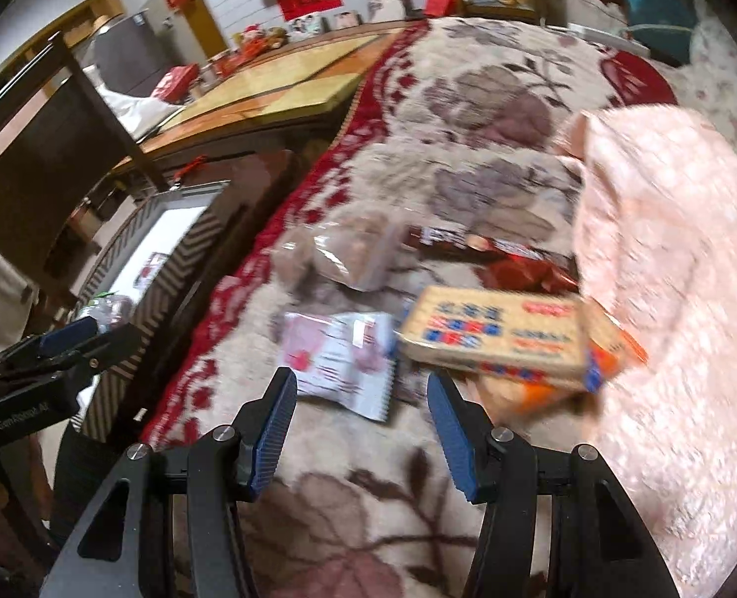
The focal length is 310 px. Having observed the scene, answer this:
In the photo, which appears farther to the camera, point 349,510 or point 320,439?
point 320,439

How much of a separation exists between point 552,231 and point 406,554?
0.905 feet

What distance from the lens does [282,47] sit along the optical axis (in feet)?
4.79

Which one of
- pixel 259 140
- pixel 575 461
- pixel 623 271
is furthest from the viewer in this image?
pixel 259 140

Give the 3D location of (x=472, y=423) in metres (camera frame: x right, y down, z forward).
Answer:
(0.029, 0.035, 0.077)

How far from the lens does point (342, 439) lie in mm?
179

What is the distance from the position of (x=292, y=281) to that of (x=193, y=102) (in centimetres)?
138.8

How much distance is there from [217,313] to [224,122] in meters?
0.56

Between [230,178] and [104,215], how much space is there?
2.41m

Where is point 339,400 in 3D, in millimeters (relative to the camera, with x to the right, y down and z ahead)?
(-17, 61, 176)

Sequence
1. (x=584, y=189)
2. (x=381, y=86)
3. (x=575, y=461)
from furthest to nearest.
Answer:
1. (x=381, y=86)
2. (x=584, y=189)
3. (x=575, y=461)

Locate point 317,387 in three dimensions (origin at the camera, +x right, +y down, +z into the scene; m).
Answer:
(-0.031, 0.053, 0.178)

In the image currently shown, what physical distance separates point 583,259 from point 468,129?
0.23 metres

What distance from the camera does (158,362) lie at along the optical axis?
0.826 ft

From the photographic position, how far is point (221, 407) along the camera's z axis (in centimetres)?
21.1

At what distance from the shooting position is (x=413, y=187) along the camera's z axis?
287 millimetres

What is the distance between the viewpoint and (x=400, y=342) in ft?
0.56

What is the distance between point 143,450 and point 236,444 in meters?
0.03

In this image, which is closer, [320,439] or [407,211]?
[320,439]

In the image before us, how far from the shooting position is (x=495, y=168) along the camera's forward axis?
0.28 metres

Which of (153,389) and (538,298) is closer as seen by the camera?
(538,298)

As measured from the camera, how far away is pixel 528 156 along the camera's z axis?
304 millimetres

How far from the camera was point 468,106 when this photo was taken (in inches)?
12.77
